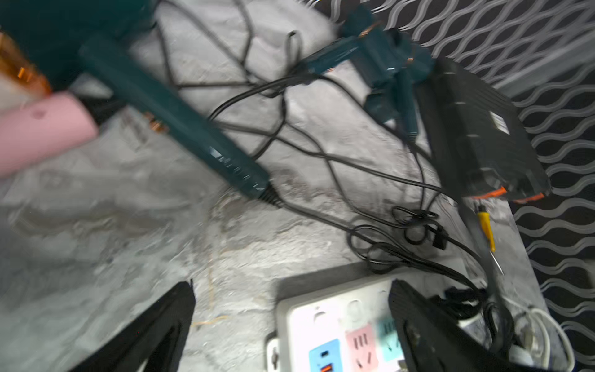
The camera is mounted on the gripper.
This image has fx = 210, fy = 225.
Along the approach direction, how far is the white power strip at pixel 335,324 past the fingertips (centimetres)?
4.8 centimetres
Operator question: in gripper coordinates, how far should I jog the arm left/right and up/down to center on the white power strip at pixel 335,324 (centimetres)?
Right 3.8 centimetres, down 10.8 centimetres
